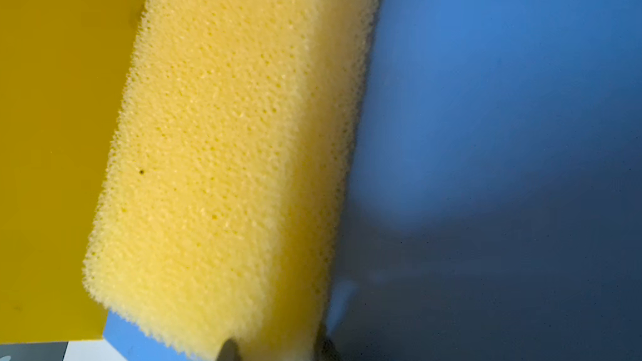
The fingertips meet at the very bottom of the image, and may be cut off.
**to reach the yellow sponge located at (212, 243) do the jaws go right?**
No.

